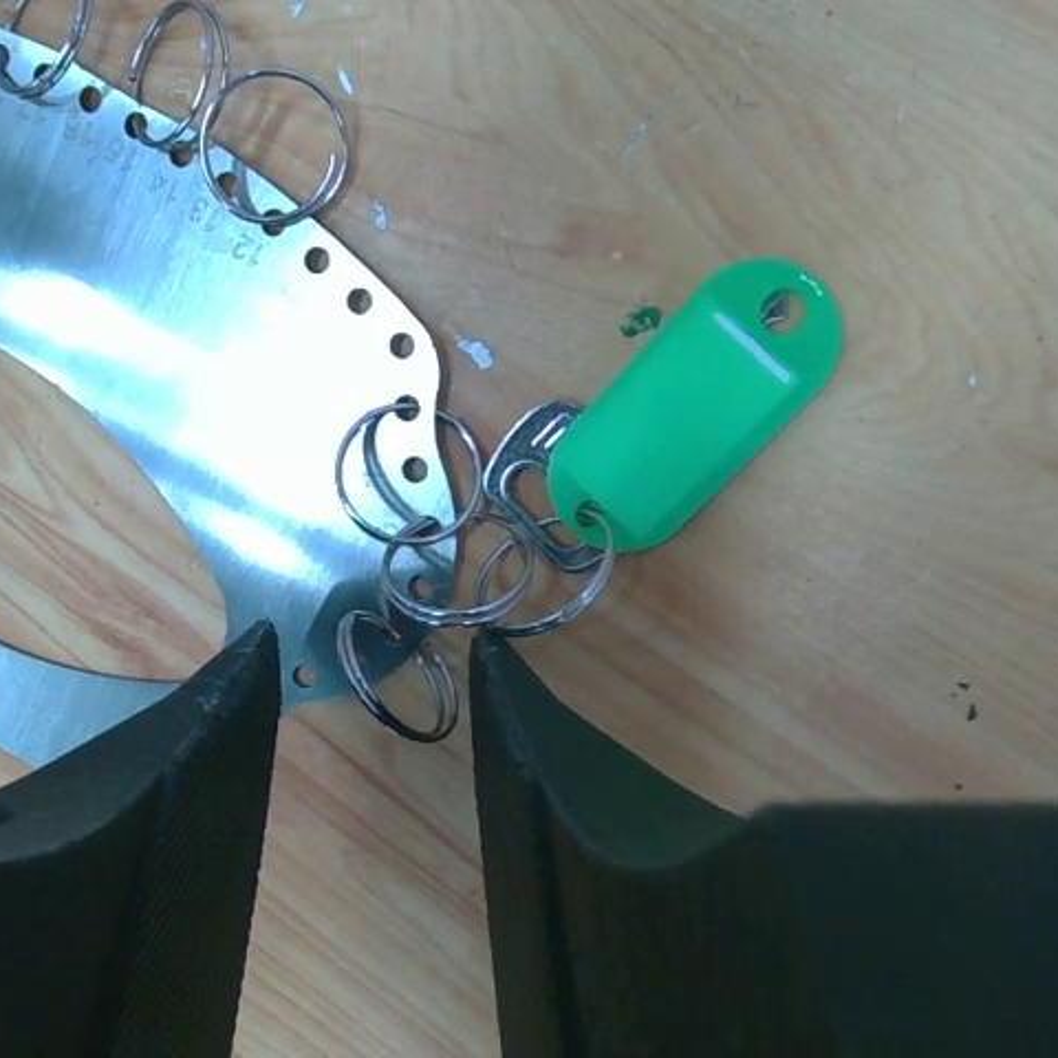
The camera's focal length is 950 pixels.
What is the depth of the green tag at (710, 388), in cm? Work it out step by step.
Physical size ≈ 4.9 cm
Edge pixels: (571, 528), (819, 280)
Apparent size = √((819 − 571)² + (528 − 280)²) = 351 px
Distance from the camera = focal length × physical size ÷ apparent size = 950 × 4.9 ÷ 351 = 13.3 cm
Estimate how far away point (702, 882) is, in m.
0.04
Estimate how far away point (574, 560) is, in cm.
14.7
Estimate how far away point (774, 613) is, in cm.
14.1
